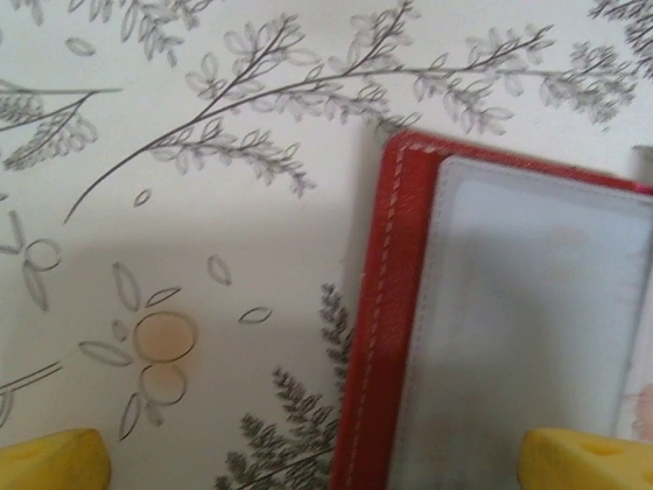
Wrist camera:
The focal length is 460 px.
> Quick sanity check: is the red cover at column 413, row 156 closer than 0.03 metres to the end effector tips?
no
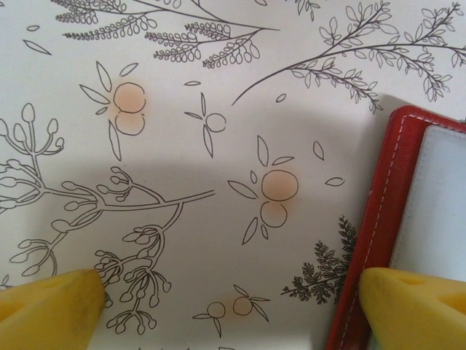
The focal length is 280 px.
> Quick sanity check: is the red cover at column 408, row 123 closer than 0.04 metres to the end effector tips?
no
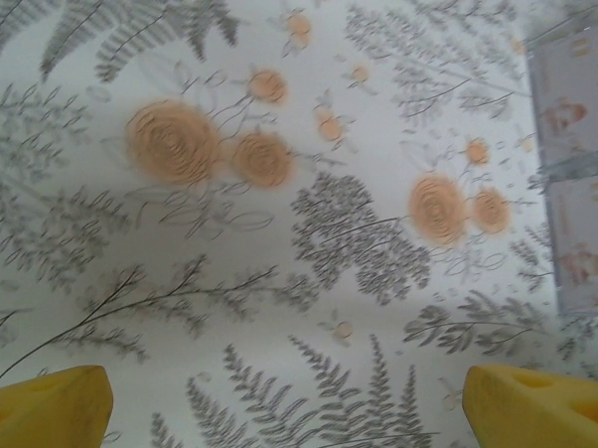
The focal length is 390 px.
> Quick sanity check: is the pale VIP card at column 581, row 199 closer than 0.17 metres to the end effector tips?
no
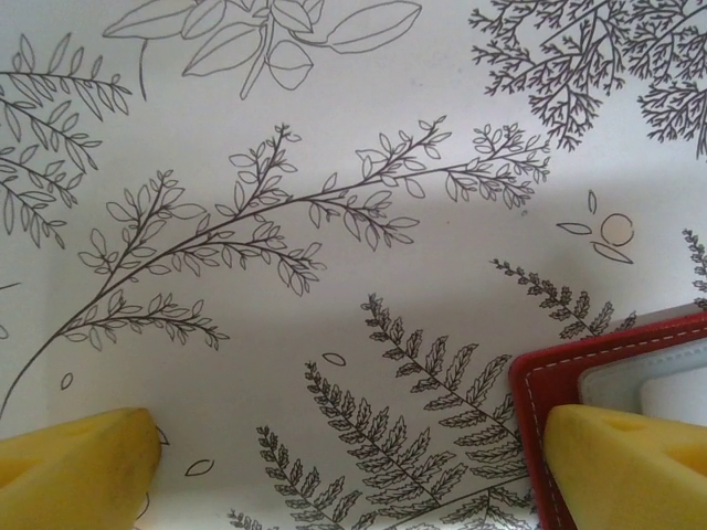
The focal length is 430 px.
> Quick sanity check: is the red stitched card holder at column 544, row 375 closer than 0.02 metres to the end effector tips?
no
